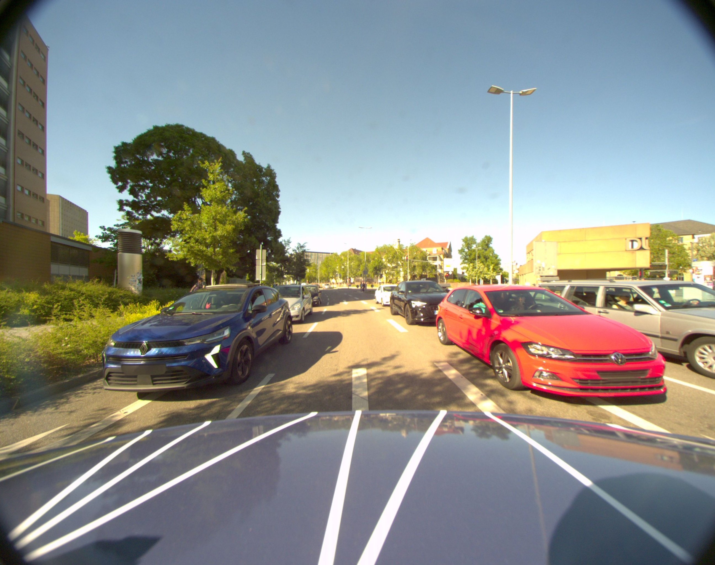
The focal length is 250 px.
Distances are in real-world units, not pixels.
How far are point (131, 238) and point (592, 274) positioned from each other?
4491cm

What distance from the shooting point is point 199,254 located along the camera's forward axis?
29.3ft

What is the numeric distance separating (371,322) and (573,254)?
30.9 meters

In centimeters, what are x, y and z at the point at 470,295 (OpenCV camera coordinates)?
(223, 20, 503)

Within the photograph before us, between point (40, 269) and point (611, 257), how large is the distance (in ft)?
165

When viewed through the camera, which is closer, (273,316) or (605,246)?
(273,316)

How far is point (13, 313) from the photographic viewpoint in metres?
8.63

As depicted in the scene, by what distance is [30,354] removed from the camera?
4.03 metres

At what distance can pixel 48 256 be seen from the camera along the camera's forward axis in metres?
17.5

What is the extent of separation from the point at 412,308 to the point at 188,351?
689 cm

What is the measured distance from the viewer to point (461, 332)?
15.7 ft

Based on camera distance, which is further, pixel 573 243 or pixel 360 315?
pixel 573 243

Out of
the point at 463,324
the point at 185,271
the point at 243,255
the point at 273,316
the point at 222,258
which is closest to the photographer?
the point at 463,324

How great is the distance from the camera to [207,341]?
3437 mm

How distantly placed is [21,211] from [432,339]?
180ft

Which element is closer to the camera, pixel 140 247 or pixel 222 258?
pixel 222 258

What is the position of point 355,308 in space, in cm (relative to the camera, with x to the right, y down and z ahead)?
(-19, 155, 1717)

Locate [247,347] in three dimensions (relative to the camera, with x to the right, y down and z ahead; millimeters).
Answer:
(-1850, 1034, 4159)

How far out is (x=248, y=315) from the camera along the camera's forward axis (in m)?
4.64

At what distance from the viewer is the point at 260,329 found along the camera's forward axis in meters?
4.84

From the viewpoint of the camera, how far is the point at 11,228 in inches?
573

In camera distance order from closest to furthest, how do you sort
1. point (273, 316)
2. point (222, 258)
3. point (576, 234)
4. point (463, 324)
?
point (463, 324)
point (273, 316)
point (222, 258)
point (576, 234)

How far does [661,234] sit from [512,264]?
110m
